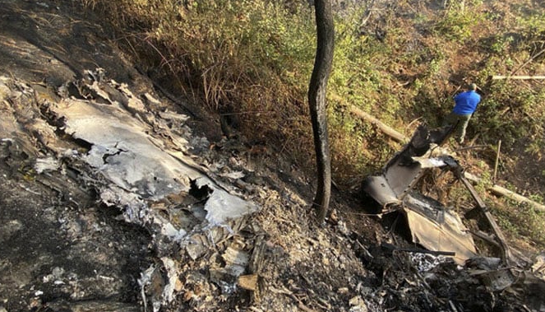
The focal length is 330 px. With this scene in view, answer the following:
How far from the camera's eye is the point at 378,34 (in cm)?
767

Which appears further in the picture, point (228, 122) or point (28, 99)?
point (228, 122)

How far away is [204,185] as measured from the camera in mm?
2860

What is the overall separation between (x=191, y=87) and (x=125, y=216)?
7.99 feet

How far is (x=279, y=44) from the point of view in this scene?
4642 millimetres

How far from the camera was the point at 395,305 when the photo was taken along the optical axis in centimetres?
284

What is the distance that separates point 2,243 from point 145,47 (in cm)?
318

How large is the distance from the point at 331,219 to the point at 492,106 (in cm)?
566

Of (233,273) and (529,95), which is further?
(529,95)

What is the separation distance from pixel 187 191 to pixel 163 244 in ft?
1.83

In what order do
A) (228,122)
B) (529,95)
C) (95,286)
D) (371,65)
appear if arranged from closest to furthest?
1. (95,286)
2. (228,122)
3. (371,65)
4. (529,95)

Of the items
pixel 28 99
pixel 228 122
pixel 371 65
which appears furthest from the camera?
pixel 371 65

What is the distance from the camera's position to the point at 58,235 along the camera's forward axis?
2.19 meters

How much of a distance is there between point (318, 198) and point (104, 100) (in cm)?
241

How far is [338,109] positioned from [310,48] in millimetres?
1040

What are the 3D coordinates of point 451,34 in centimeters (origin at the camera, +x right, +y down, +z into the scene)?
(449, -305, 823)

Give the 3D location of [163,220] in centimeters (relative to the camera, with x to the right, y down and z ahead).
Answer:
(-80, 47, 242)

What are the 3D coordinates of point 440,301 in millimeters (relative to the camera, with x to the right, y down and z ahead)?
(1517, 1316, 2956)

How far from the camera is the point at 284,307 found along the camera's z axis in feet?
7.96

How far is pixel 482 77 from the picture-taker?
24.6 ft

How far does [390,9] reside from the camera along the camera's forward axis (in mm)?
8296

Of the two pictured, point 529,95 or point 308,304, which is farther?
point 529,95

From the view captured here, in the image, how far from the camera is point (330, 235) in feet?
11.4
